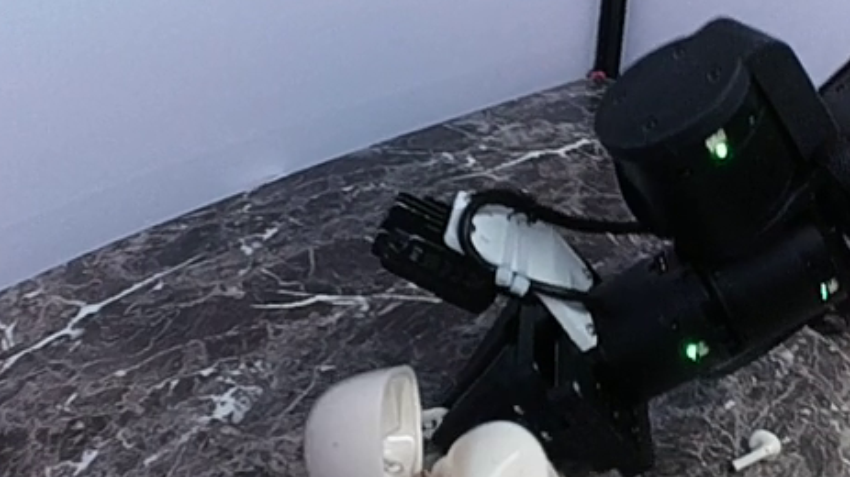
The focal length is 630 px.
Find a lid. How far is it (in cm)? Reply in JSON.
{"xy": [364, 426], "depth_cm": 8.0}
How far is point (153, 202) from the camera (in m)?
0.523
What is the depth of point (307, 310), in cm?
41.2
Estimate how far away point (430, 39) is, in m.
0.698
